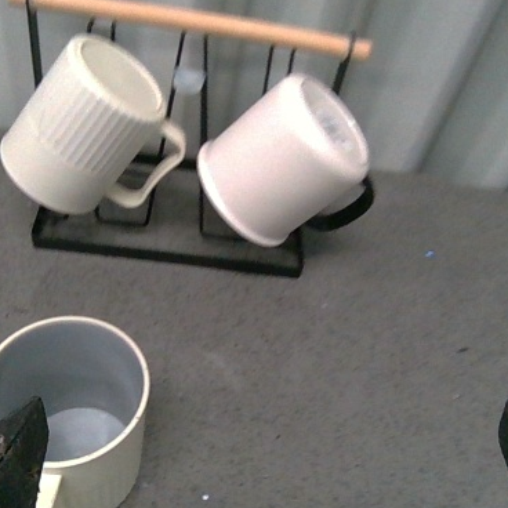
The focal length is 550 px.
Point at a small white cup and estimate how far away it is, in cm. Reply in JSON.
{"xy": [290, 163], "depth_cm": 35.2}
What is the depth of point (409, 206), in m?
0.562
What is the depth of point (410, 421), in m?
0.388
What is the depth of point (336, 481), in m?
0.351
